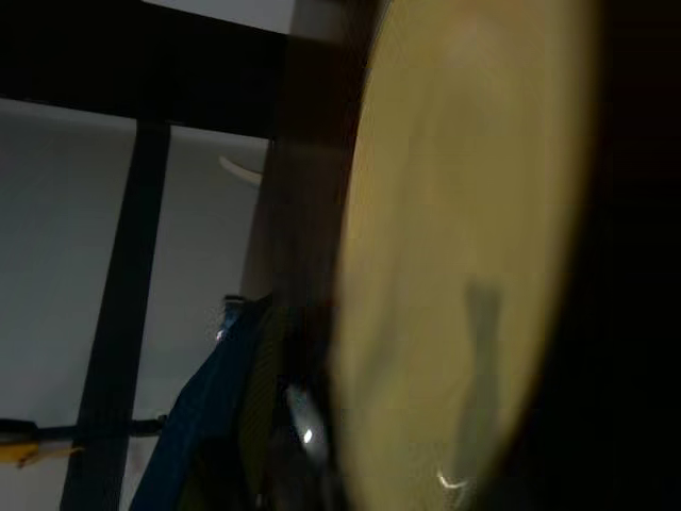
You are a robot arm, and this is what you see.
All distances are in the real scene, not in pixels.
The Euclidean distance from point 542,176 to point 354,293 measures 150 millimeters.
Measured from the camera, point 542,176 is 122 millimeters away.
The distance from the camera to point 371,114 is 242 millimeters.
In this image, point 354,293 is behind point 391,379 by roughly 57 millimeters.
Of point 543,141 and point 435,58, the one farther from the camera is point 435,58.
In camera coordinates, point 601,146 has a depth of 105 millimeters.
